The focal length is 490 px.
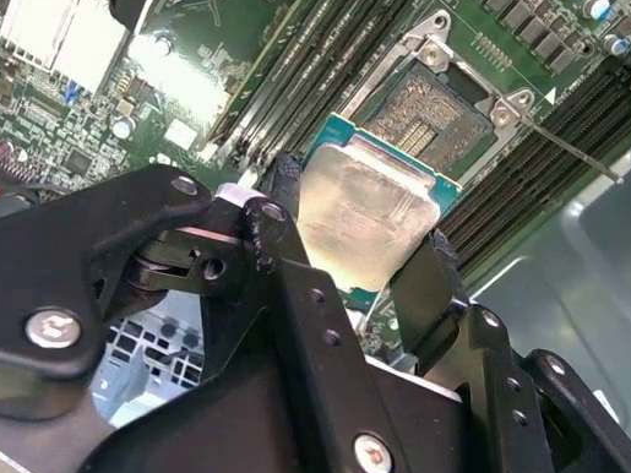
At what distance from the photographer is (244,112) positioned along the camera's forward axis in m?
0.233

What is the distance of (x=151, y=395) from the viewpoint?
0.229 meters

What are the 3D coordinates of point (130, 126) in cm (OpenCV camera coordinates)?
(-9.1, -5.4, 24.1)

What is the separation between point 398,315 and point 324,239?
0.032 m

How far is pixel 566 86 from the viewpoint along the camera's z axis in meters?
0.227

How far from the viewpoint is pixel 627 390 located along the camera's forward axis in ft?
0.598

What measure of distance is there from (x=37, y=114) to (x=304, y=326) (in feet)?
0.733

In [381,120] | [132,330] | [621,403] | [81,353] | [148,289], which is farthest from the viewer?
[132,330]

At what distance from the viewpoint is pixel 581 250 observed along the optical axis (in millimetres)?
239

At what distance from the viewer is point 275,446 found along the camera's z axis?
64 mm

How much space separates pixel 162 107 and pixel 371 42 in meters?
0.103

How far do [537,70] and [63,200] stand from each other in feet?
0.701

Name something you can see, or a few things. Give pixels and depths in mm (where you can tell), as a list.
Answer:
- small flat square cpu (365, 207): 142 mm
- thin steel wire lever (571, 151)

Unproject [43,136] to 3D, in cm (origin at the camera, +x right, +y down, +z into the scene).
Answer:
(-13.7, -5.0, 24.6)

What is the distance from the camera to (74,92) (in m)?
0.232

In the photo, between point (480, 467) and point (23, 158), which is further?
point (23, 158)

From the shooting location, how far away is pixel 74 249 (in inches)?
2.93

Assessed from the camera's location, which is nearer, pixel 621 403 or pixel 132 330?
pixel 621 403
